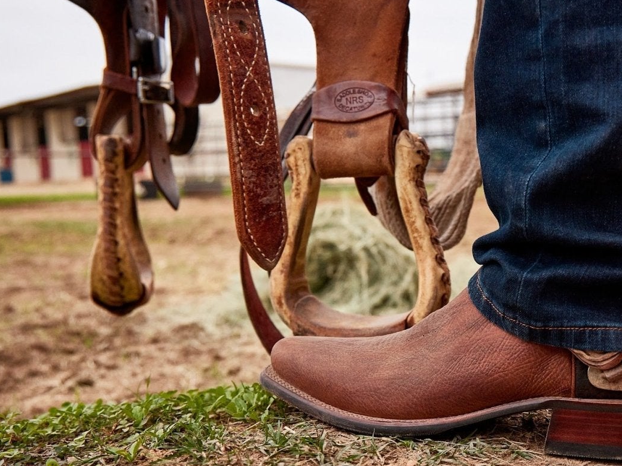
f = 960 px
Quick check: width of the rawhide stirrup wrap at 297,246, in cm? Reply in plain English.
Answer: Width-wise, the rawhide stirrup wrap at 297,246 comes in at 16.0 cm.
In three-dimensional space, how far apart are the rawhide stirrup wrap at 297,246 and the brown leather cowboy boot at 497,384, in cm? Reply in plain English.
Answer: As the crow flies, the rawhide stirrup wrap at 297,246 to the brown leather cowboy boot at 497,384 is 27.9 cm.
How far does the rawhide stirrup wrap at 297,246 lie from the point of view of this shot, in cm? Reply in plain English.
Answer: From the look of it, the rawhide stirrup wrap at 297,246 is 85.6 cm from the camera.
